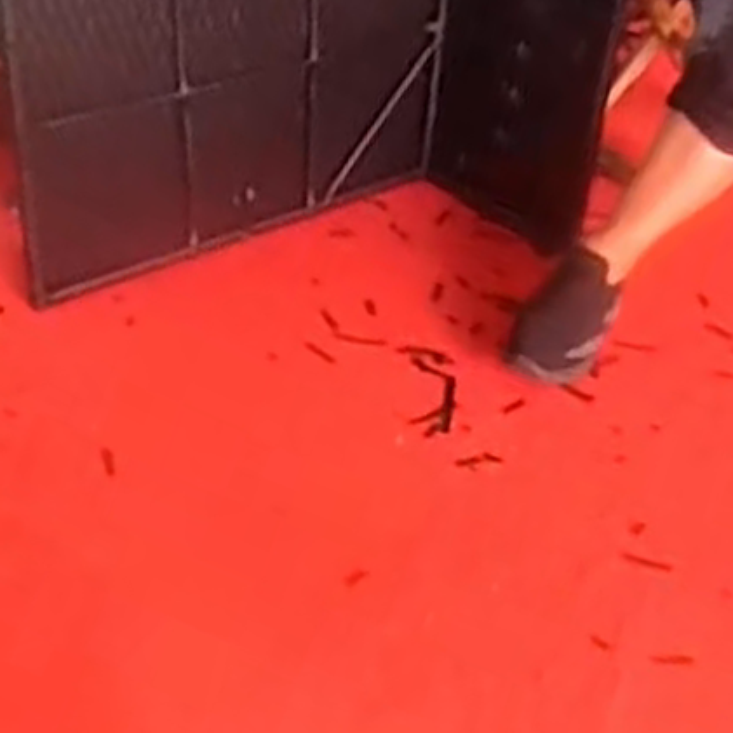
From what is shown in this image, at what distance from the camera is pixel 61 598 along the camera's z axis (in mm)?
1149

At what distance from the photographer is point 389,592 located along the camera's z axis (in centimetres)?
117.3

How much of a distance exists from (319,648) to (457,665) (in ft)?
0.39

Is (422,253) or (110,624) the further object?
(422,253)

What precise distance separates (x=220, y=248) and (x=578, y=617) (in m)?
0.73

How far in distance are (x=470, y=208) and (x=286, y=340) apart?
420 millimetres

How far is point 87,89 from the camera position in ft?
4.76

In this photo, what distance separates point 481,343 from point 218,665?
58.4 centimetres

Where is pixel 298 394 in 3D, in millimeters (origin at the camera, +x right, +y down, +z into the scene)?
(-75, 32, 1414)

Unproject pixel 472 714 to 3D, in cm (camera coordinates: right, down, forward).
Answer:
(8.8, 29.0, 106.2)

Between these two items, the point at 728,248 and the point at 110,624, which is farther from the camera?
the point at 728,248

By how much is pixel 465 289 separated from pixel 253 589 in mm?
602

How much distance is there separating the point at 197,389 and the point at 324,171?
1.444 ft

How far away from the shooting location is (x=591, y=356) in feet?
4.86

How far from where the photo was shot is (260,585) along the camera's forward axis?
3.811 ft

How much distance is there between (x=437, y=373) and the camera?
1468mm

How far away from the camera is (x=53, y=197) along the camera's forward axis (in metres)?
1.48

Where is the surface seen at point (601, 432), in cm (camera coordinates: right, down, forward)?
(24.7, 7.2, 138.8)

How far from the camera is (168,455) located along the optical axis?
1318mm

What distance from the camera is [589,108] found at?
160.0 cm
